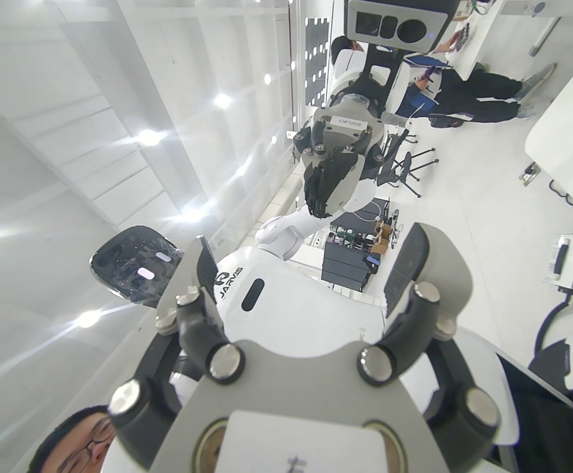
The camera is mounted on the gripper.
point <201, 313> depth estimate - 0.07 meters
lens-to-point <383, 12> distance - 0.13 meters
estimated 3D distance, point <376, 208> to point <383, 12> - 5.12 meters
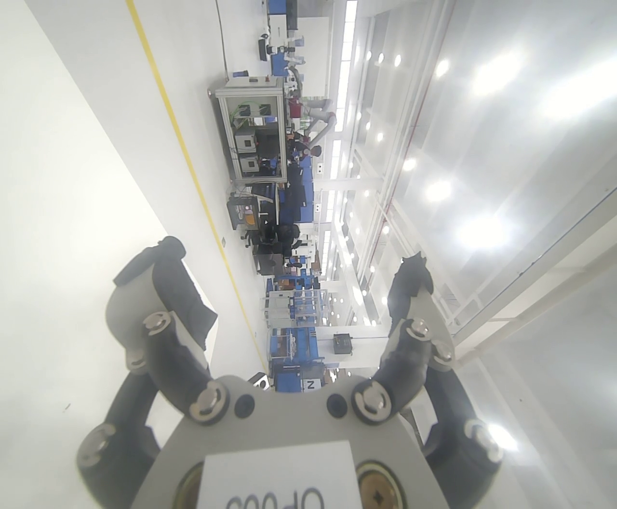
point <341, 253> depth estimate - 7.09 meters
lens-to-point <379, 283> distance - 7.07 meters
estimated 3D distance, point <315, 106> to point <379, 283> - 5.51 meters
